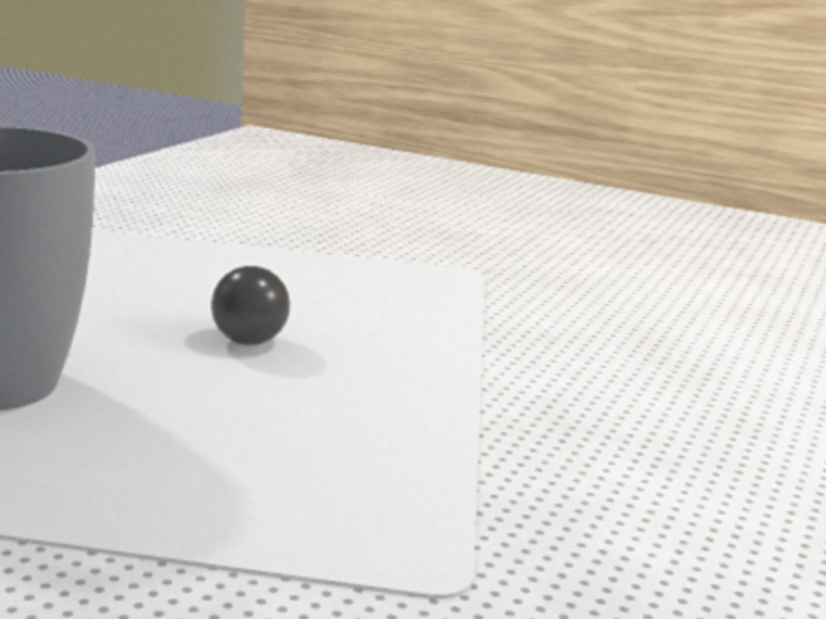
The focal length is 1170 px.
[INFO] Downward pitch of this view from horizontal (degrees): 20°
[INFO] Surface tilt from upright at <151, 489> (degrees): 90°
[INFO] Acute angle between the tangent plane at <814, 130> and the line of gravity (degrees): 0°
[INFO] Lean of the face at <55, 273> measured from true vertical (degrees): 6°
